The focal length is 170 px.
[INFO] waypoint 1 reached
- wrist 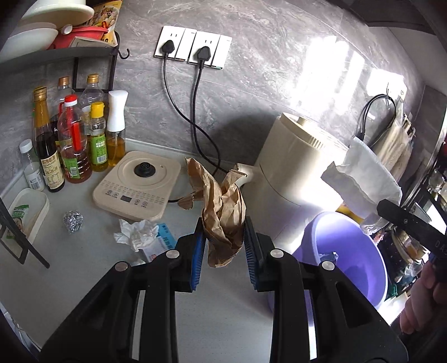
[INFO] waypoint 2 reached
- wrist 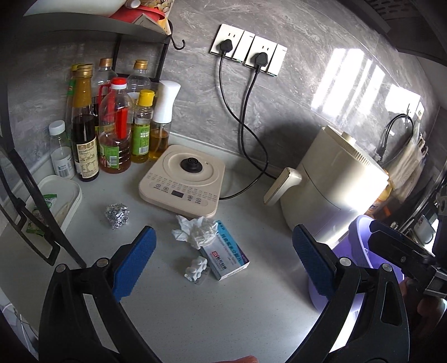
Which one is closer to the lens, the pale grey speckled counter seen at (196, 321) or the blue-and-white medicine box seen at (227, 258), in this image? the pale grey speckled counter
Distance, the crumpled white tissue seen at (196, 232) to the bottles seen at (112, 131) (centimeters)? 26.8 centimeters
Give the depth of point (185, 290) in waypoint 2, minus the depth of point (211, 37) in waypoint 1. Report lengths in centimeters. -7.5 centimeters
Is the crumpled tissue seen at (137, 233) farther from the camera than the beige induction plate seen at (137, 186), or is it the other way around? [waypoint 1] the beige induction plate
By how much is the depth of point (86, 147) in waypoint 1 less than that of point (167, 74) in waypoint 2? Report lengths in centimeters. 6.2 centimeters
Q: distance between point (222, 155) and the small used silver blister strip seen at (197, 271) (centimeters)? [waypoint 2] 34.6 centimeters
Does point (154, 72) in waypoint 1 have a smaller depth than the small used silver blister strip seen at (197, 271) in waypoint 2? no
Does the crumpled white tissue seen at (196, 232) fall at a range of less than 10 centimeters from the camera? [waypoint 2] no
